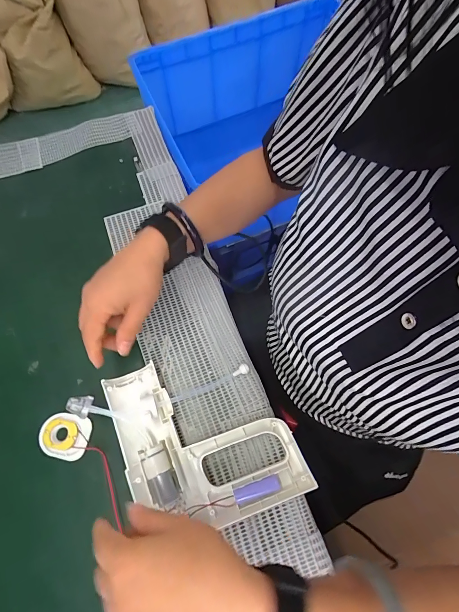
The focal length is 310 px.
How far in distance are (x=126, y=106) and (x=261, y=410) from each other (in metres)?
1.757

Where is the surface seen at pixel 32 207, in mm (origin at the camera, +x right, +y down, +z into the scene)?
(-309, -155, 490)

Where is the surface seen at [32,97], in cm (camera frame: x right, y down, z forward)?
(-89.5, -94.3, 141.3)

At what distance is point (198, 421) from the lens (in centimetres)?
38.2

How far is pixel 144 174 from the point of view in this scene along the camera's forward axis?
1.659 ft

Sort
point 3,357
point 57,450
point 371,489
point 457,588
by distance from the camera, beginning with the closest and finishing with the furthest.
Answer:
point 457,588
point 57,450
point 3,357
point 371,489

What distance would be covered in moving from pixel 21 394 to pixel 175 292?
0.765 ft

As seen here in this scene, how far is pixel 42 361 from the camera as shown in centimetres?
41.0

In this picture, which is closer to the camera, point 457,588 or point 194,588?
point 194,588

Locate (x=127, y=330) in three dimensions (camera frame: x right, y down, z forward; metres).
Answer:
(-0.108, 0.026, 0.331)

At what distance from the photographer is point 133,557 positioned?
0.668ft

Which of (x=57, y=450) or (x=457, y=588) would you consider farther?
(x=57, y=450)

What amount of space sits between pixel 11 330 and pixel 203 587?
0.397 meters

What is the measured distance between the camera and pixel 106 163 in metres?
0.516

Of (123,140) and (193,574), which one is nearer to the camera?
(193,574)

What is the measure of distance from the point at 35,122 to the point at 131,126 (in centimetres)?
143.4

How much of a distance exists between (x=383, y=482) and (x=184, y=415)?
33.8cm

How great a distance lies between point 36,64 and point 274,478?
1.672 m

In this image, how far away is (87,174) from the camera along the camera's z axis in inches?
19.92

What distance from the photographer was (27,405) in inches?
15.41

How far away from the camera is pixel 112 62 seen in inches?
53.97

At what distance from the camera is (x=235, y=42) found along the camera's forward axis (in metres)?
0.708

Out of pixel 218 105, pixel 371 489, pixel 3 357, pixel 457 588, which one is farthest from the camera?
pixel 218 105
